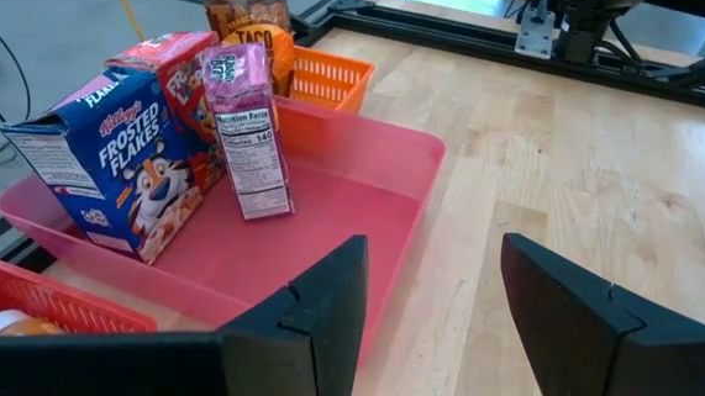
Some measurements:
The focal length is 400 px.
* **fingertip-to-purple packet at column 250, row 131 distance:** 19.3 cm
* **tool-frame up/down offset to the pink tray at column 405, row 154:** 4.4 cm down
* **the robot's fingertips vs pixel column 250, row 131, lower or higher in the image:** lower
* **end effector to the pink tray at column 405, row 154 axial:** 23.7 cm
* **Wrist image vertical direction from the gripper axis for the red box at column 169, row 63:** up
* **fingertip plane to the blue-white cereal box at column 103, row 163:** 12.5 cm
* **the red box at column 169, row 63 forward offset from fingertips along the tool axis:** 18.6 cm
